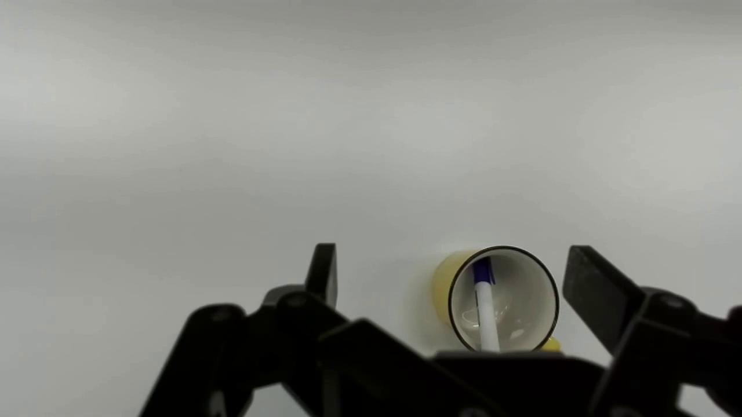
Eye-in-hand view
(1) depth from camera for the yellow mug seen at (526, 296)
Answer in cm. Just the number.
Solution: 38.1
